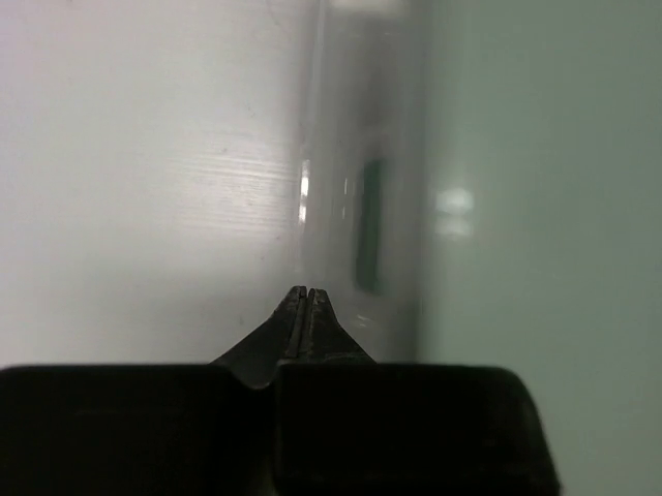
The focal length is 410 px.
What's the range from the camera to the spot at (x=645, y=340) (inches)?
Depth: 7 inches.
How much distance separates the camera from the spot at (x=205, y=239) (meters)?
0.32 meters from the camera.
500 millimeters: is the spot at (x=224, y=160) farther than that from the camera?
No
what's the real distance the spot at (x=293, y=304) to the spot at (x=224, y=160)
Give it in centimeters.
That's roughly 22 centimeters.
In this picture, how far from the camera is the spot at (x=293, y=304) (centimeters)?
I'd estimate 12 centimeters.
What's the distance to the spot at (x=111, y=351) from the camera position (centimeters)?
The camera is 31 centimeters from the spot at (x=111, y=351).
